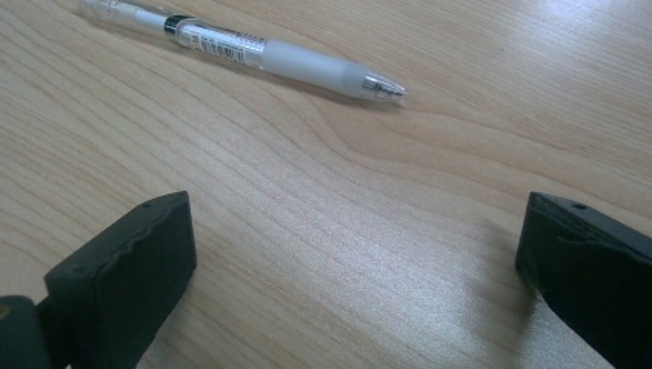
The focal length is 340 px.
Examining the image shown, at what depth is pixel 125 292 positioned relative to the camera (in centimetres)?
5.9

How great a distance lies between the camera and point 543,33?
0.140 m

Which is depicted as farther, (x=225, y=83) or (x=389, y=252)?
(x=225, y=83)

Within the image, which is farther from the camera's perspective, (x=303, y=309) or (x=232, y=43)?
(x=232, y=43)

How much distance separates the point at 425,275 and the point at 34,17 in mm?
191

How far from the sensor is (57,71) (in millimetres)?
132

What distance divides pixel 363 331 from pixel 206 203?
6.1 centimetres

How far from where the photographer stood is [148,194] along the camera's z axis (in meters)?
0.108

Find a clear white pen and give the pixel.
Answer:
(246, 49)

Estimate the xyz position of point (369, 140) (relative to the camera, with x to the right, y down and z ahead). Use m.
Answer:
(0.015, -0.015, 0.116)

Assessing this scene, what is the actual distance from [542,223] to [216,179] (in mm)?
92

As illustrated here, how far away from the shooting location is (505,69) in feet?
0.429

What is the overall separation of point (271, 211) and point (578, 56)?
0.449ft

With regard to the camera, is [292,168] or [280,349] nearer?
[280,349]

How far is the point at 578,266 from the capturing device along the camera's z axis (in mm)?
67

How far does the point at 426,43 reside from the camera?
0.137m

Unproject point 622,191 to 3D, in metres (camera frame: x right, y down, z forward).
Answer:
(0.095, 0.002, 0.107)

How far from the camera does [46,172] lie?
11.1 cm
